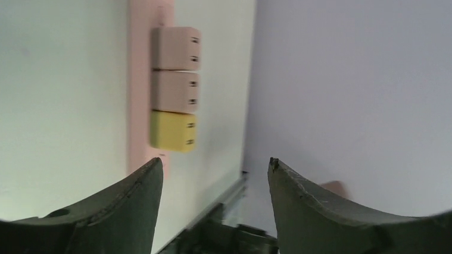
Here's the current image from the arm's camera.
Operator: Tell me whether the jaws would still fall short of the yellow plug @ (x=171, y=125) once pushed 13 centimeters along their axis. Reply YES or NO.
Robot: NO
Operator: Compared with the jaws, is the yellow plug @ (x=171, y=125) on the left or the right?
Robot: left
